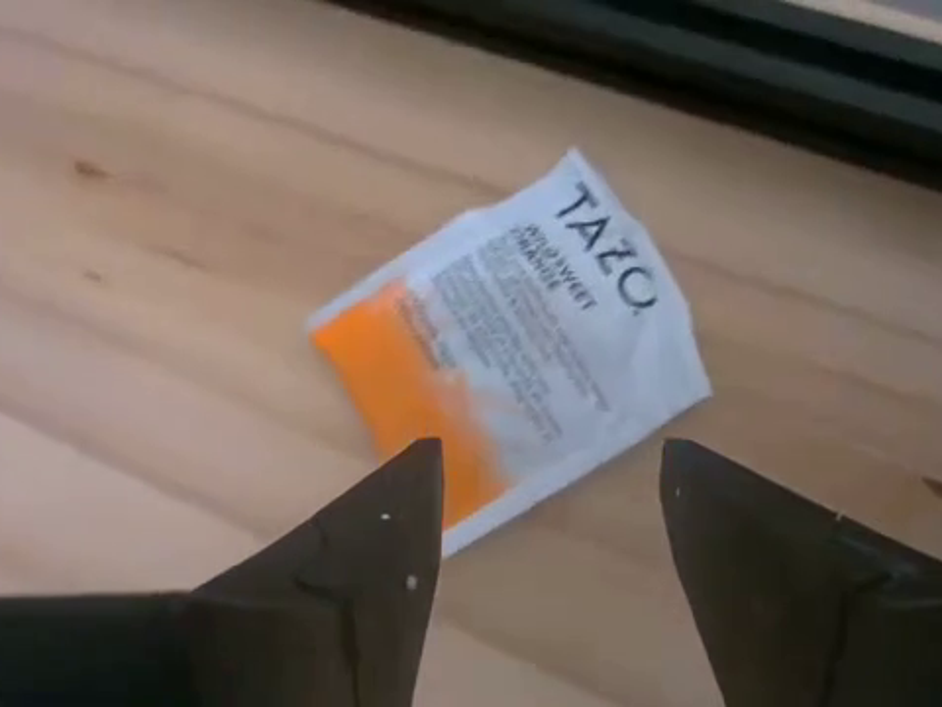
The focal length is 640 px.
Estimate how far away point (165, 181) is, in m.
0.166
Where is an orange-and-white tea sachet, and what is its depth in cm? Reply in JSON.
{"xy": [505, 374], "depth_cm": 14.8}
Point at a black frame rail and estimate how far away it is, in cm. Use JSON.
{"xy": [819, 79], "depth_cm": 13.5}
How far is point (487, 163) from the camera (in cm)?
15.7
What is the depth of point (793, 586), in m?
0.069
